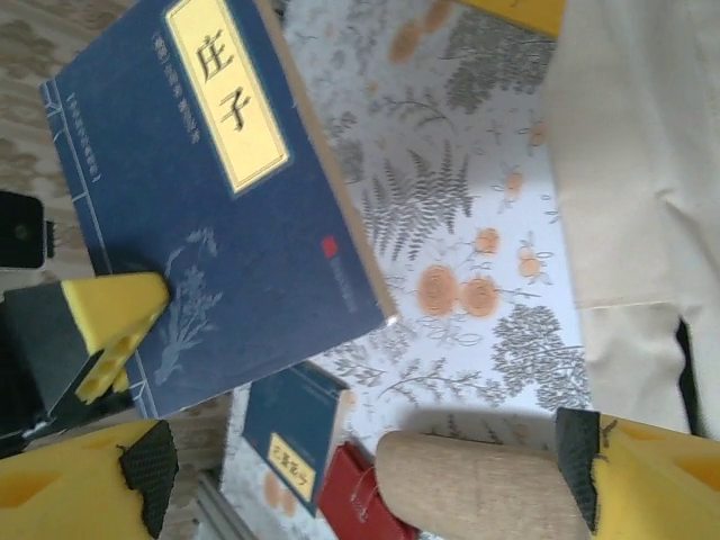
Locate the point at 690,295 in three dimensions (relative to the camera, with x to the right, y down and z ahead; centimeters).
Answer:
(14.4, 1.1, 19.2)

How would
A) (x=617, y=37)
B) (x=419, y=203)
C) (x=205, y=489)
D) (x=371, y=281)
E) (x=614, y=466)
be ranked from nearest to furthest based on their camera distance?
(x=614, y=466) < (x=371, y=281) < (x=617, y=37) < (x=419, y=203) < (x=205, y=489)

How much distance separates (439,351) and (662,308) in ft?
0.521

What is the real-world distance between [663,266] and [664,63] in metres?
0.090

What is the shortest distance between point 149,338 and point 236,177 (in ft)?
0.282

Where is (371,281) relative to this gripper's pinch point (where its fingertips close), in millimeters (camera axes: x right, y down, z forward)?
(2, -31, 72)

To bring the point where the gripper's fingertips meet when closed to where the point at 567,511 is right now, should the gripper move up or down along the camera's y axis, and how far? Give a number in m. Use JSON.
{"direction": "down", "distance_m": 0.084}

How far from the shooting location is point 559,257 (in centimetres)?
26.5

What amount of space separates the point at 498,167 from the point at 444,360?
0.145 metres

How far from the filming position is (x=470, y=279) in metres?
0.317

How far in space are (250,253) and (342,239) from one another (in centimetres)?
4.3

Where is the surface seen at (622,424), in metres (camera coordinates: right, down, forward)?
(0.049, 0.029, 0.082)

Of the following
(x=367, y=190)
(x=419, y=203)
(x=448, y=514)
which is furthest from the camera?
(x=367, y=190)

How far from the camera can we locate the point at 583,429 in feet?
0.282

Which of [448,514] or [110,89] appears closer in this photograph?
[110,89]

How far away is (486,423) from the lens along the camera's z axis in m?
0.291

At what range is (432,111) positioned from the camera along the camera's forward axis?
0.367 m

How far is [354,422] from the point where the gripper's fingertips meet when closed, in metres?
0.324

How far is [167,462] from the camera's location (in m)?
0.091

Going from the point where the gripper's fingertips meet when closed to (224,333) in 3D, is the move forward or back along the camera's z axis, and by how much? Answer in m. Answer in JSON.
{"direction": "forward", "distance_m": 0.095}

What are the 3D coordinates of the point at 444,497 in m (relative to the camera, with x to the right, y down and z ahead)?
(0.050, 0.139, 0.266)

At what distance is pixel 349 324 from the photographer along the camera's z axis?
0.550ft

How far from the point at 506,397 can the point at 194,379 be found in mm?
193

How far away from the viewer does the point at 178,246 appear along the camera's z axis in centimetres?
19.8

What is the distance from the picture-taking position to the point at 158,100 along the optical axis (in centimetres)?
20.2

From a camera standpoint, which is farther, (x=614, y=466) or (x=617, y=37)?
(x=617, y=37)

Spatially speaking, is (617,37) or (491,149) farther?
(491,149)
